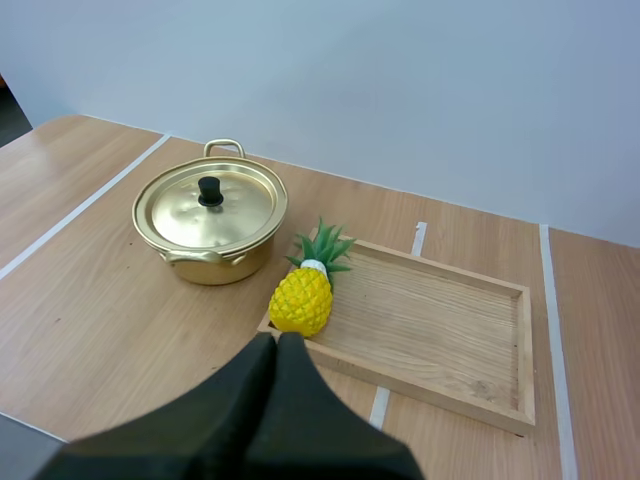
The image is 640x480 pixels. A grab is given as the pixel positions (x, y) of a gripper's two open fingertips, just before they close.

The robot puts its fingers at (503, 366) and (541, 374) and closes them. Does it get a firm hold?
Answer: Yes

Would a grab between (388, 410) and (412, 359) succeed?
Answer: Yes

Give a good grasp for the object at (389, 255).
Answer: [[438, 380], [446, 417]]

